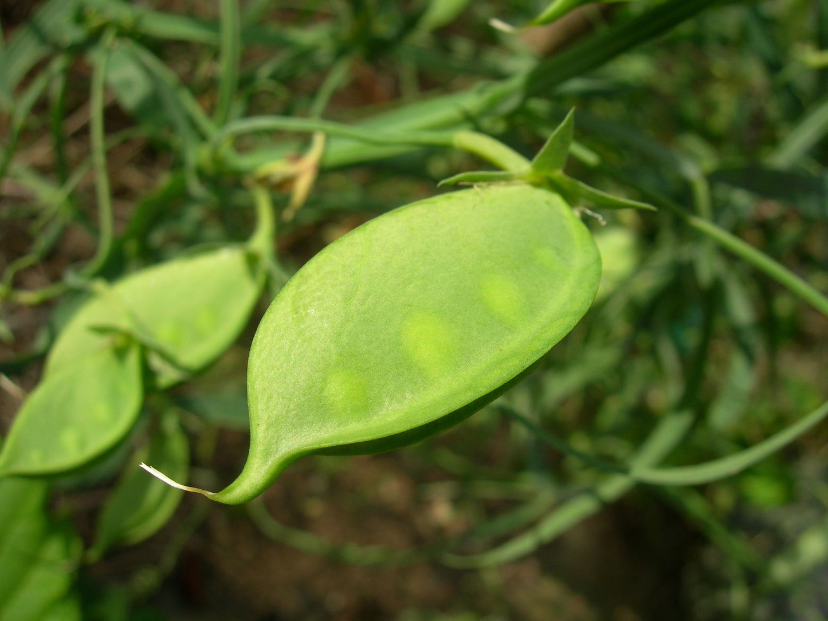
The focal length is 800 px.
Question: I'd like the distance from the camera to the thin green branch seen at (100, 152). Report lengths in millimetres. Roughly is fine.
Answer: 88 millimeters

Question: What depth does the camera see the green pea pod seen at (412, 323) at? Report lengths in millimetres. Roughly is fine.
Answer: 57 millimeters

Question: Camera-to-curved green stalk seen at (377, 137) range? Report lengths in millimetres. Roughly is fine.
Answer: 73 millimeters

